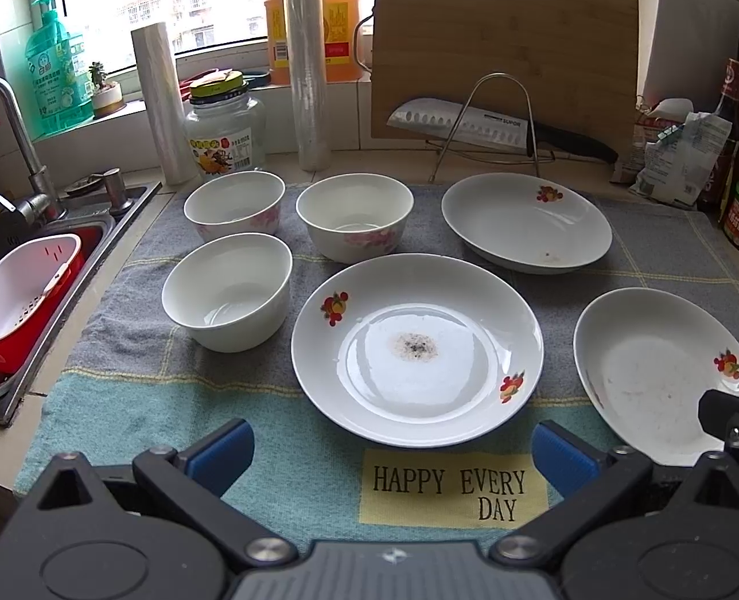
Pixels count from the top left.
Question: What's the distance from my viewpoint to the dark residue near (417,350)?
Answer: 327 millimeters

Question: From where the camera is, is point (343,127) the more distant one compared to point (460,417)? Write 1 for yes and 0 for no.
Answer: 1

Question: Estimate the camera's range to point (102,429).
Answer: 284 millimeters

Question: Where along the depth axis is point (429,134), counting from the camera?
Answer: 509 millimeters

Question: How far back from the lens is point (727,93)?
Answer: 389 millimeters

